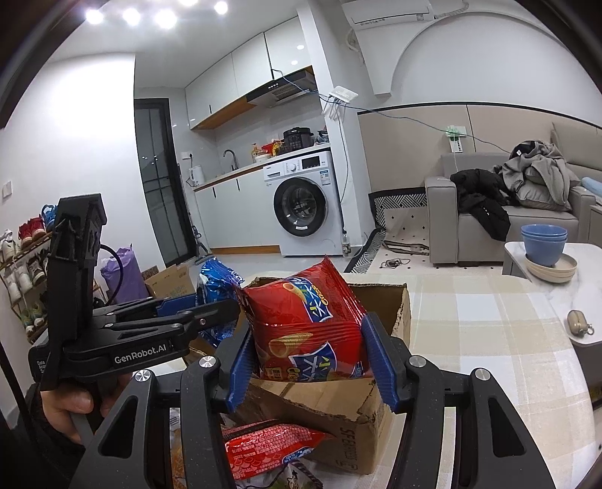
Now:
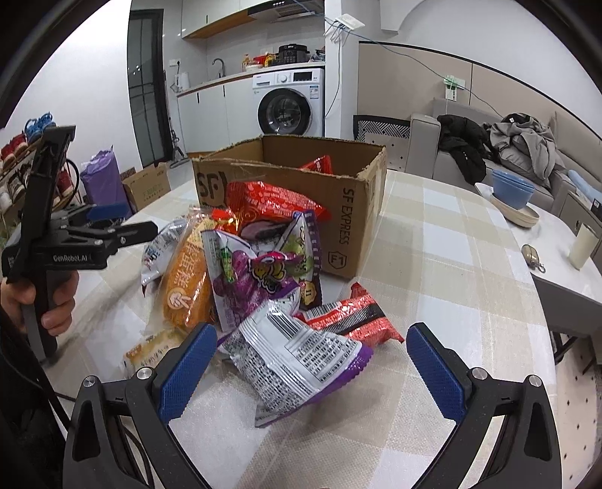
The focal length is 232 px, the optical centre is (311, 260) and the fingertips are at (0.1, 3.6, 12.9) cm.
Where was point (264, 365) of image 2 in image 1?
out of view
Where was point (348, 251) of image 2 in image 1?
[359, 463]
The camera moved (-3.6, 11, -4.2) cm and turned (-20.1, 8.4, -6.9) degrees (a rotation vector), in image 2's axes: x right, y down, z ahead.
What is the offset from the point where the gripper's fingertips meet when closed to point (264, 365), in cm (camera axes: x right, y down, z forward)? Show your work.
Match in image 1: out of view, so can't triangulate
Depth ~ 12.1 cm
Right of the camera ~ -2.7 cm
Down from the camera ~ 6.0 cm
From the fingertips = (right, down, depth) - fingertips = (-2.7, 6.0, 12.1) - (0.1, 3.6, 12.9) = (-2.8, 2.4, -0.8) cm
Is that point where the fingertips would close? no
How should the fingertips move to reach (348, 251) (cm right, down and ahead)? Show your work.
Match in image 1: (359, 463)
Lens distortion: too large to triangulate
Depth ~ 21.0 cm
Right of the camera = (x - centre x) * depth / focal length = (348 - 311) * 21.0 / 232 = 3.3 cm
Down from the camera = (y - centre y) * depth / focal length = (251 - 260) * 21.0 / 232 = -0.8 cm
From the fingertips = (right, down, depth) - fingertips = (3.3, -0.8, 21.0) - (0.1, 3.6, 12.9) = (3.2, -4.4, 8.1) cm
Is that point where the fingertips would close? no
